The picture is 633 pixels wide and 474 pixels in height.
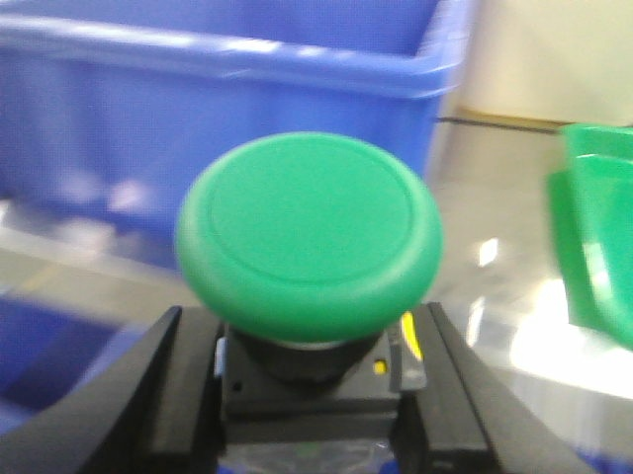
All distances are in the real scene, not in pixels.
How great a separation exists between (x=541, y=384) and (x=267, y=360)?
267mm

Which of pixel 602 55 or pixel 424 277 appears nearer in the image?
pixel 424 277

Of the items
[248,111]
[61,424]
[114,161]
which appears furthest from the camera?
[114,161]

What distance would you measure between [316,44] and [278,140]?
2.012ft

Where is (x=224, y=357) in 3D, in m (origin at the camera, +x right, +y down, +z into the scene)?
(-0.015, 0.027, 0.095)

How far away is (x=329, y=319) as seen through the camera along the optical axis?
2.76 inches

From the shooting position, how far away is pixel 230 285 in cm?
7.1

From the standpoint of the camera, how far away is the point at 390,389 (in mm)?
89

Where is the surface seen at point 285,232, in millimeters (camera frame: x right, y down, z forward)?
(-3, 2, 76)

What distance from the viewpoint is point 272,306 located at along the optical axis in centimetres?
7.0

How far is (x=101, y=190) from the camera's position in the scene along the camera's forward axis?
1.250 ft

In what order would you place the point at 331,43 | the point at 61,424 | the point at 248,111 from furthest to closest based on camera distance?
1. the point at 331,43
2. the point at 248,111
3. the point at 61,424

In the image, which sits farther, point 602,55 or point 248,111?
point 602,55

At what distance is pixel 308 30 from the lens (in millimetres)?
677

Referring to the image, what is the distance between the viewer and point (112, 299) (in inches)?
14.63

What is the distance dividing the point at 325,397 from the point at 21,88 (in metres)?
0.354

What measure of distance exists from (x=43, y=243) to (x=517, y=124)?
527mm

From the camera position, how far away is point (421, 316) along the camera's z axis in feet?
0.353

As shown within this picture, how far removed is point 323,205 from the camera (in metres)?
0.080

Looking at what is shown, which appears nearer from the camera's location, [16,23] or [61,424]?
[61,424]

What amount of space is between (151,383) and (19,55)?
32.6cm

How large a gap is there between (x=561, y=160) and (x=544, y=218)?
0.119 metres

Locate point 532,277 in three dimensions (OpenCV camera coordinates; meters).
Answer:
(0.176, 0.046, 0.377)
